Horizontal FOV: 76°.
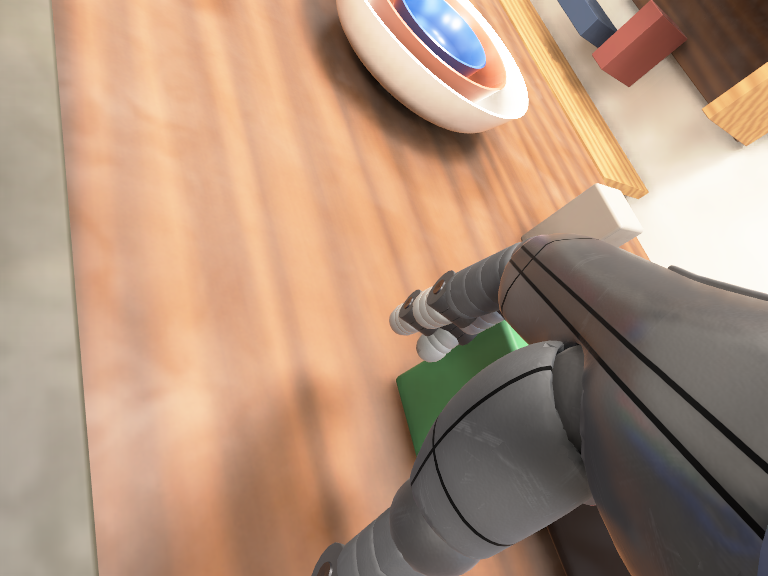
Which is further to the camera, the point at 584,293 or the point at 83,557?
the point at 83,557

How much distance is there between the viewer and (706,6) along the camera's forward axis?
4.404 ft

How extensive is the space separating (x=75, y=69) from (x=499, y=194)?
1.029ft

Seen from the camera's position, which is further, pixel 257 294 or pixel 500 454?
pixel 257 294

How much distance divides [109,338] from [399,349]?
13.8 centimetres

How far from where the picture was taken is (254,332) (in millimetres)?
216

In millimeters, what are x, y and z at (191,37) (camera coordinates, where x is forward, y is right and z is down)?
(287, -112, -146)

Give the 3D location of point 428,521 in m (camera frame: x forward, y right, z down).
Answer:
(0.085, 0.008, 0.040)

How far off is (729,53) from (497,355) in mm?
1540

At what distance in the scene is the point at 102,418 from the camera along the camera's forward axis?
16.6 centimetres

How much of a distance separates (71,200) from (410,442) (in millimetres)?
180

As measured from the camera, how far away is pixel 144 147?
9.04 inches

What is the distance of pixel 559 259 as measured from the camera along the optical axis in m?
0.10

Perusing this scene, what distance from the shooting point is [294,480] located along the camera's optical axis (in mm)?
194

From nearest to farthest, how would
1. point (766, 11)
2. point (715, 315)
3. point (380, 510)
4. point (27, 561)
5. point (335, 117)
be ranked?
point (715, 315), point (27, 561), point (380, 510), point (335, 117), point (766, 11)

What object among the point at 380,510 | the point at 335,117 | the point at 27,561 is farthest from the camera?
the point at 335,117

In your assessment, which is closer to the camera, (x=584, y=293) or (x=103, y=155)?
(x=584, y=293)

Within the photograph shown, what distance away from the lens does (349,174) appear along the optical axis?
31.3 centimetres

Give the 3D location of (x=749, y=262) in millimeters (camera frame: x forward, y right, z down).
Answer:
(1294, 958, -67)

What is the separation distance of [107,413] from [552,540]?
22.1cm

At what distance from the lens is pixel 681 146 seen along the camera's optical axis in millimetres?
1420

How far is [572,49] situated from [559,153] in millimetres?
1358

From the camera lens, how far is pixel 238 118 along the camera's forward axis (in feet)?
0.91
